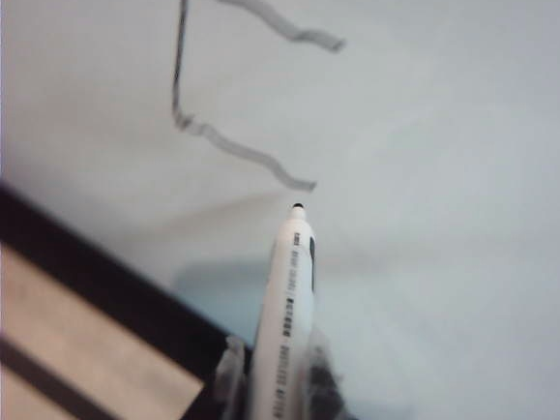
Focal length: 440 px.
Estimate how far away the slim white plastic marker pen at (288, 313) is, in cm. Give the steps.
True span ~ 1.2 cm
Edge pixels: (262, 310), (311, 316)
Apparent span = sqrt((311 - 262)**2 + (316 - 310)**2) = 49 px
Depth = focal length * true span / apparent span = 440 * 1.2 / 49 = 10.8 cm
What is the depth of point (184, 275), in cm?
28.5
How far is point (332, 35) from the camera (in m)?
0.162
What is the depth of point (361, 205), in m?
0.193
